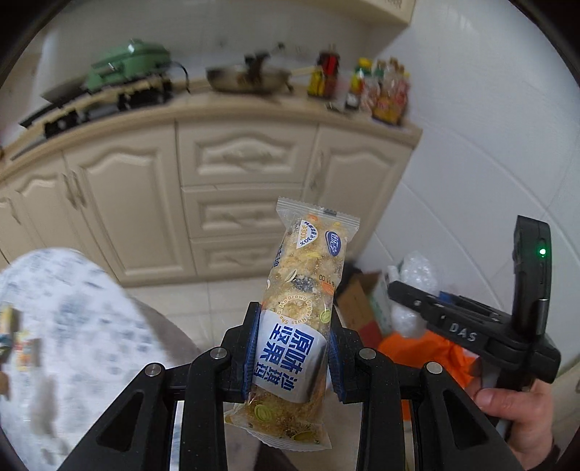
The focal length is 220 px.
1. what is distance between pixel (x=320, y=164) and the snack bar wrapper seen at (x=302, y=315)
[cm] Round it.
The distance is about 74cm.
2. What's farther from the viewpoint: the snack bar wrapper seen at (x=302, y=315) or pixel (x=417, y=187)?
Pixel (x=417, y=187), it's more distant.
3. Need depth of pixel (x=249, y=246) from the camera. [cm] Round it.
99cm.
4. Need the farther of pixel (x=227, y=355) and pixel (x=320, y=164) from the camera.
Pixel (x=320, y=164) is the farther one.
5. the depth at pixel (x=313, y=221), in cm? Round it.
It's roughly 14cm from the lens.
6. Which of pixel (x=121, y=292) and pixel (x=481, y=222) is at the greater distance from the camera?
The farther one is pixel (x=481, y=222).
